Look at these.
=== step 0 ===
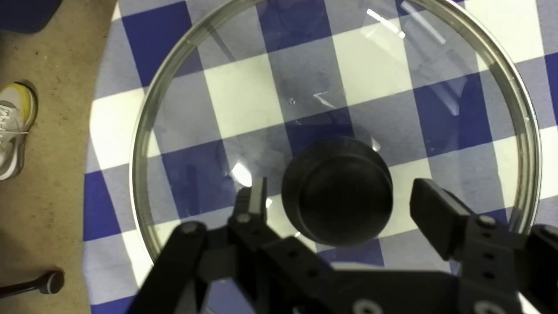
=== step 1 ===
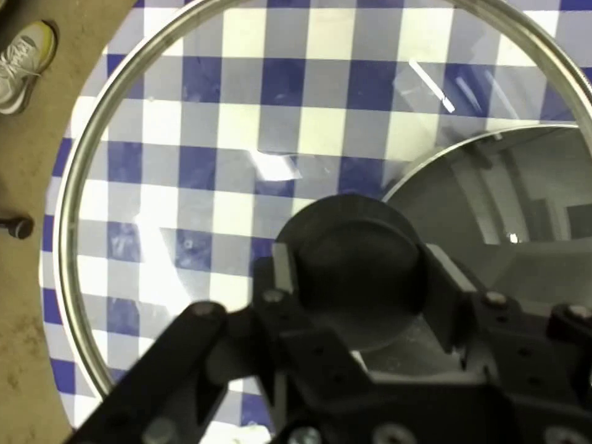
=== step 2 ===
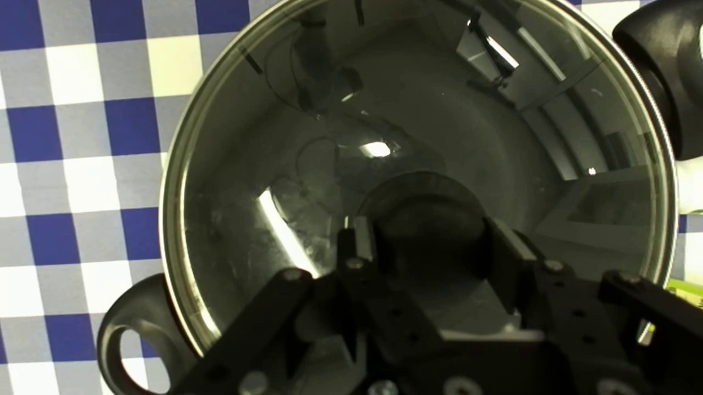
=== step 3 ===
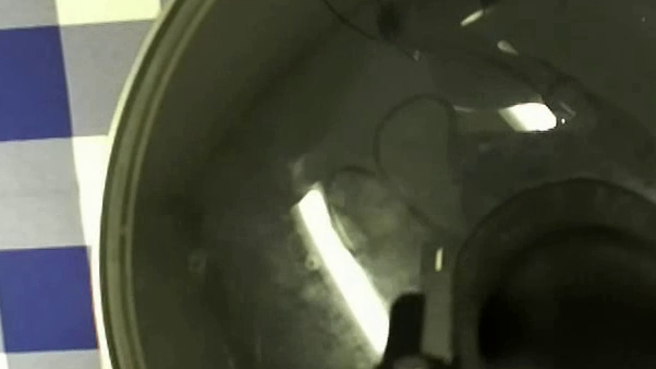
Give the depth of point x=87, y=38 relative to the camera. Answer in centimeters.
33.4 cm
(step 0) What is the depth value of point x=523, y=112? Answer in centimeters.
19.3 cm
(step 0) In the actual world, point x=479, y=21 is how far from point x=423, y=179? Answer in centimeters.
10.9 cm
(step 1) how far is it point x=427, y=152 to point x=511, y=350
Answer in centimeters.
33.6 cm
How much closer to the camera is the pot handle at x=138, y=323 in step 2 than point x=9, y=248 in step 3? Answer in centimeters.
12.2 cm
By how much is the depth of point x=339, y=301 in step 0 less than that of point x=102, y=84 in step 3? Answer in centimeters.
26.0 cm
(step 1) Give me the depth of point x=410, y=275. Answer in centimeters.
15.6 cm
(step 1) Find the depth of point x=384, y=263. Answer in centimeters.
15.5 cm
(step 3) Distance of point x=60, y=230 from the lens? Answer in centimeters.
34.4 cm
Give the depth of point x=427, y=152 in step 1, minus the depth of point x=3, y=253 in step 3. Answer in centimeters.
6.4 cm
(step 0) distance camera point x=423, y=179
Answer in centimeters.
15.7 cm
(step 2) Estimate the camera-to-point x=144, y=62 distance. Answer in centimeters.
30.9 cm
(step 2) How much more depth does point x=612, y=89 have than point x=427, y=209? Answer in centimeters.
3.3 cm
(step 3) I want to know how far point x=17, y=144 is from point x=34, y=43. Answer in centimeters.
4.0 cm
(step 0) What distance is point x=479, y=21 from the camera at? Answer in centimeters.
19.0 cm
